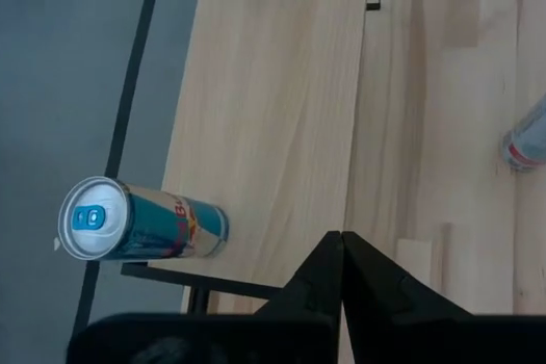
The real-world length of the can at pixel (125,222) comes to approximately 13.2 cm.
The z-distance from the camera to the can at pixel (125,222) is 20.0 cm.
